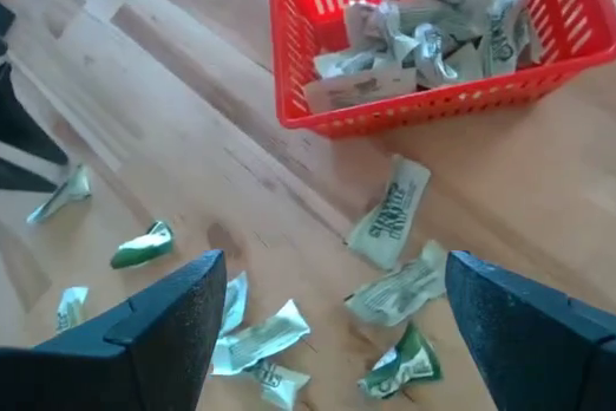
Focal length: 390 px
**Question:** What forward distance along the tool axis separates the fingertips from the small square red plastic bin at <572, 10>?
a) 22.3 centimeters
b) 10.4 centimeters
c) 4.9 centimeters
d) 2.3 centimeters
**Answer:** b

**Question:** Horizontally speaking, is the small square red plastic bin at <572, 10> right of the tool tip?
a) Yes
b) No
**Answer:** a

